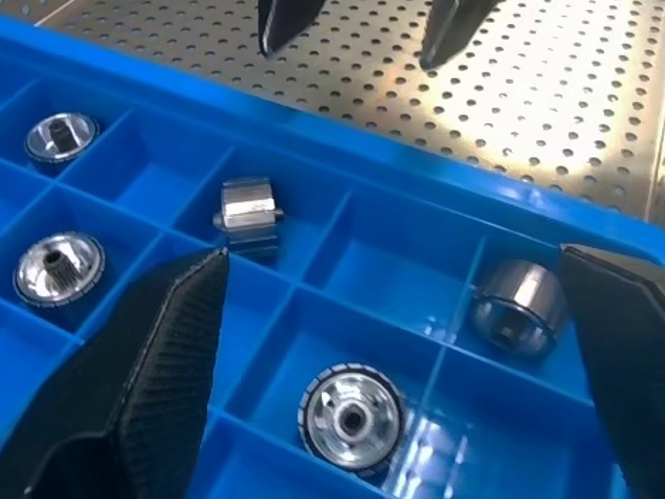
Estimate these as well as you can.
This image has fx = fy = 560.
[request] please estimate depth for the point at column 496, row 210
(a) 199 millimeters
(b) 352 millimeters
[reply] (a)
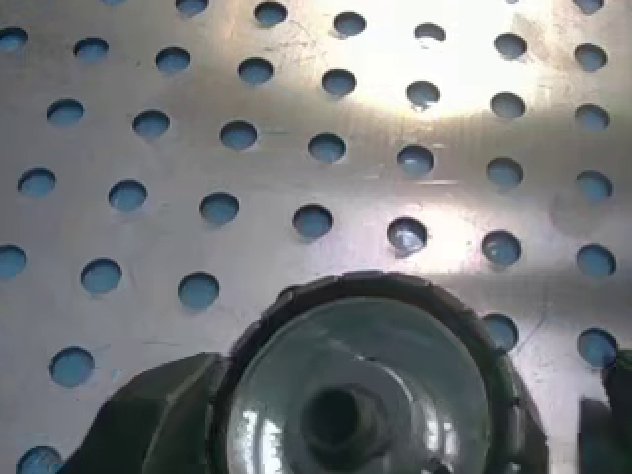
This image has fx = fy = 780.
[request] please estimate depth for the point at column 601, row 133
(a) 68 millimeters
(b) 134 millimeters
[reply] (b)
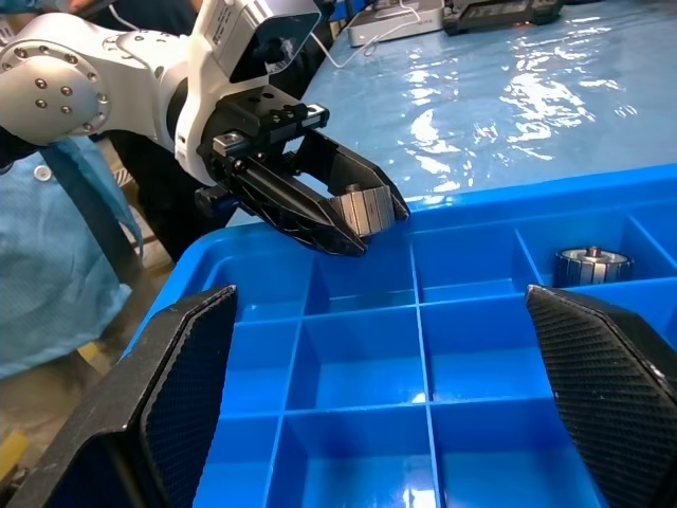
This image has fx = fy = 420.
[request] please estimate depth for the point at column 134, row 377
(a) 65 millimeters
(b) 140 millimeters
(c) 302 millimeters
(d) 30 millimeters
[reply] (a)
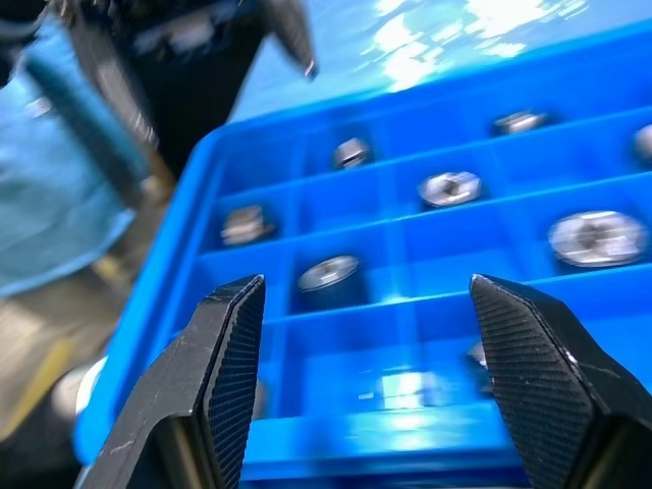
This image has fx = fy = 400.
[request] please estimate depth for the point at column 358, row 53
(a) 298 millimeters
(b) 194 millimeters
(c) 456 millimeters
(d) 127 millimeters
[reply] (c)
